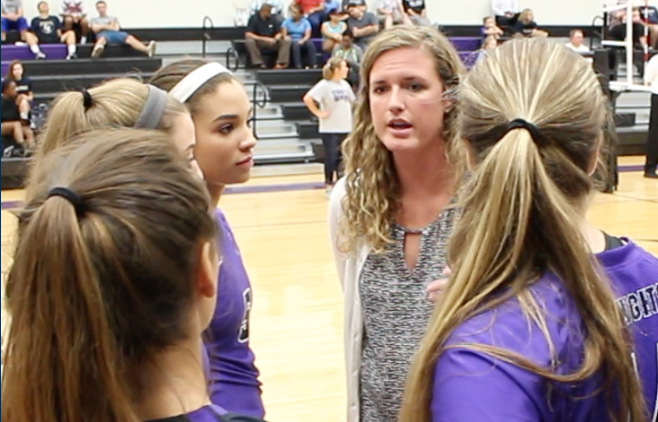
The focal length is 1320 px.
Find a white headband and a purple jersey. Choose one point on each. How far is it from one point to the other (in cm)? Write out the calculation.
White headband: at (197, 80), depth: about 237.4 cm
Purple jersey: at (233, 335), depth: about 231.8 cm
Difference across the image: about 45.9 cm
Depth difference = 237.4 - 231.8 = 5.6 cm
Distance = sqrt(difference across the image^2 + depth difference^2) = sqrt(45.9^2 + 5.6^2) = 46.2 cm
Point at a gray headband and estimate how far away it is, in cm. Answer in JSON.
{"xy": [152, 108], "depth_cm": 223.5}
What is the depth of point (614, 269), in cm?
207.4
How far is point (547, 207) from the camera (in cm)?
202.6
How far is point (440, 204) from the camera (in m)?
2.413
